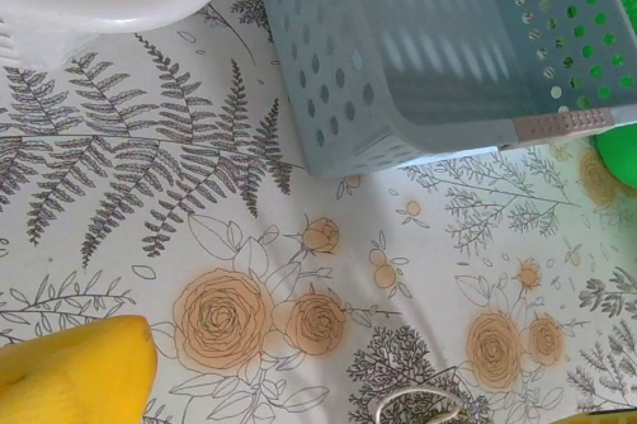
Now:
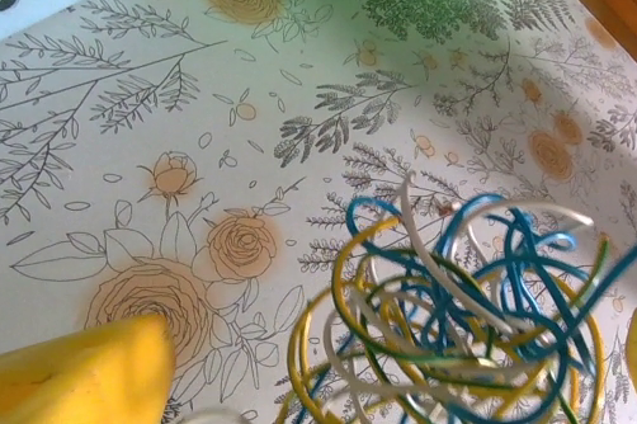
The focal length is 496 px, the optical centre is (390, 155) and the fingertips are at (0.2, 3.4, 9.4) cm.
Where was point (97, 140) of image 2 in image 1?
[506, 230]
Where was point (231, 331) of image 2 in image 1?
[523, 388]
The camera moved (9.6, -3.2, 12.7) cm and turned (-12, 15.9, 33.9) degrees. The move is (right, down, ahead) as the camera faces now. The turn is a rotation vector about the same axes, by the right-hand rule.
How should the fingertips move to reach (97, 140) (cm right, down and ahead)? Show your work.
In image 1: (506, 230)
Lens distortion: small
Corrected for the turn = (506, 230) rotated by (12, -15.9, -33.9) degrees = (365, 94)
Parallax in x = 365 − 97 = 268 px
Pixels from centre = 365 − 390 = -25 px
Depth = (focal length × move right − pixels from centre × move ahead) / parallax = (496 × 9.6 − (-25) × 12.7) / 268 = (4761.6 − (-317.5)) / 268 = 5079.1 / 268 = 19.0 cm
Right of the camera ≈ -11.4 cm
Down from the camera ≈ -0.6 cm
Offset = (right, down, depth) − fingertips = (-11.4, -0.6, 19.0) − (0.2, 3.4, 9.4) = (-11.6, -4.0, 9.6) cm
Between the fingers? no
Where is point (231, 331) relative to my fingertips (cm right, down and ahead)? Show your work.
In image 1: (523, 388)
Lens distortion: small
Corrected for the turn = (523, 388) rotated by (12, -15.9, -33.9) degrees = (452, 205)
Parallax in x = 452 − 231 = 221 px
Pixels from centre = 452 − 390 = 62 px
Depth = (focal length × move right − pixels from centre × move ahead) / parallax = (496 × 9.6 − 62 × 12.7) / 221 = (4761.6 − 787.4) / 221 = 3974.2 / 221 = 18.0 cm
Right of the camera = (x − centre x) × depth / focal length = (231 − 390) × 18.0 / 496 = -5.8 cm
Down from the camera = (y − centre y) × depth / focal length = (331 − 155) × 18.0 / 496 = 6.4 cm
Offset = (right, down, depth) − fingertips = (-5.8, 6.4, 18.0) − (0.2, 3.4, 9.4) = (-6.0, 3.0, 8.6) cm
Between the fingers? no
